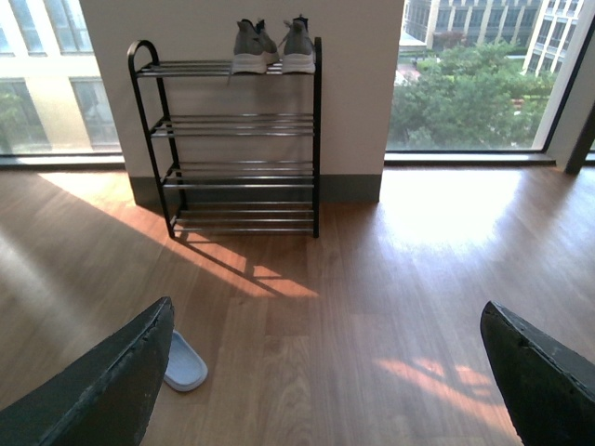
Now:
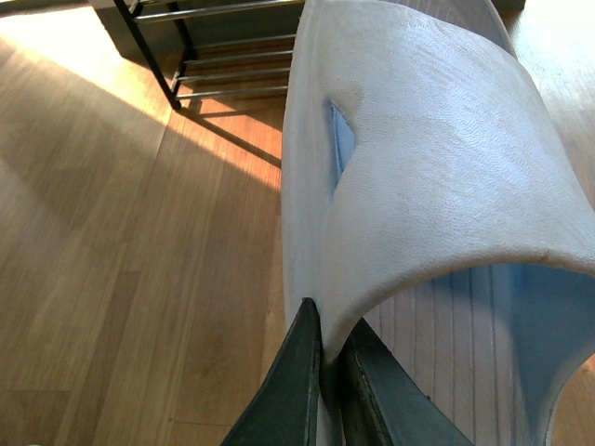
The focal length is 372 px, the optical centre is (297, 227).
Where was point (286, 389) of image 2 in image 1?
on the gripper
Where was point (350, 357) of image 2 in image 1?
on the gripper
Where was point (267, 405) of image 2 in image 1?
on the gripper
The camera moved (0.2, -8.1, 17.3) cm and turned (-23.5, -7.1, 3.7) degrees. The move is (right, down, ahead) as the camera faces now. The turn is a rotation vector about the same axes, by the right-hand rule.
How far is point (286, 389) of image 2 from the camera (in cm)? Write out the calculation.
Same point in image 1: it moves with the camera, so can't triangulate
Depth ≈ 6.5 cm
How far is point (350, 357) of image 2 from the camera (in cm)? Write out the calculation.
Same point in image 1: it moves with the camera, so can't triangulate
Depth ≈ 7.3 cm
